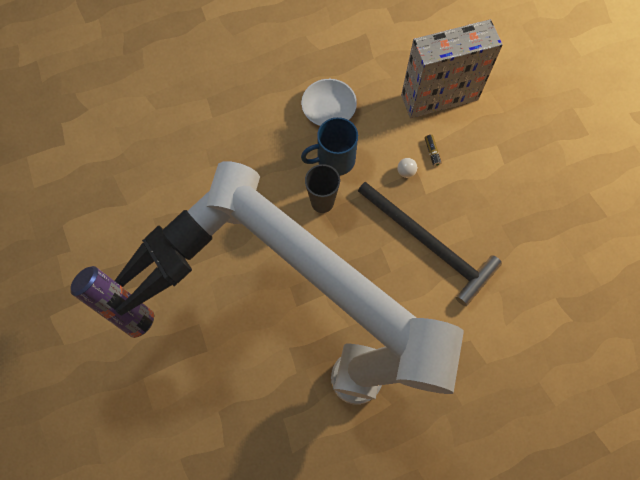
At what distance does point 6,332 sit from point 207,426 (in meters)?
0.424

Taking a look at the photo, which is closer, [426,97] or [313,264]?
[313,264]

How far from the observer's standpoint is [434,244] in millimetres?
1217

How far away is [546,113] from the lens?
1.337 m

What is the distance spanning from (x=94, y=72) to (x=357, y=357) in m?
0.860

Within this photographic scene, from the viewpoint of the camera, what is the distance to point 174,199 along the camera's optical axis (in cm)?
127.7

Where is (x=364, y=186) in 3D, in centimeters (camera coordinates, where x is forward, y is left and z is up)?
(125.7, -8.8, 10.6)

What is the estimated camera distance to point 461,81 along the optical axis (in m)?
1.248

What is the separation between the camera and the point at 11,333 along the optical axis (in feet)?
3.905

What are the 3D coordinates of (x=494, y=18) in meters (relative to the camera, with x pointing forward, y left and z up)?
(1.415, -0.390, 0.496)

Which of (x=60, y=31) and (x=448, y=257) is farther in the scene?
(x=60, y=31)

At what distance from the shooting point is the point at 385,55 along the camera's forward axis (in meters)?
1.385

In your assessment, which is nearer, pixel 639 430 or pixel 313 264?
pixel 313 264

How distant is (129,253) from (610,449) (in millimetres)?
960

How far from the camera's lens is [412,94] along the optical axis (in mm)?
1270

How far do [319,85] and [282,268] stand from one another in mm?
404

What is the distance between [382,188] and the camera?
1.283 m
